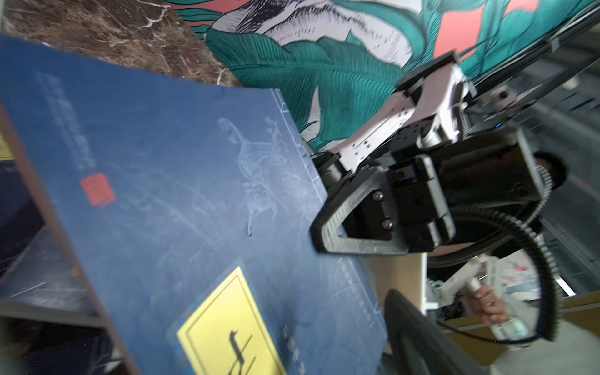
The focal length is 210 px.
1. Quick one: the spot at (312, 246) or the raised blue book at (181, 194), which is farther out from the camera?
the spot at (312, 246)
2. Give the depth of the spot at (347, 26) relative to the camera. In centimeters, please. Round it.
around 59 cm
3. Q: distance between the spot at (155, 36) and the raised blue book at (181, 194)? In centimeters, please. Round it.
around 51 cm
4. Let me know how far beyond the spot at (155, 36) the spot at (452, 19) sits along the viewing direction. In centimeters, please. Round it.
around 13 cm
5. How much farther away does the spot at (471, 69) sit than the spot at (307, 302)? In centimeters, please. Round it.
around 52 cm
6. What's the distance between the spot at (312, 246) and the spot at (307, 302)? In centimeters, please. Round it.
around 3 cm
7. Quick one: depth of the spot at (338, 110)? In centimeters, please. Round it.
around 74 cm
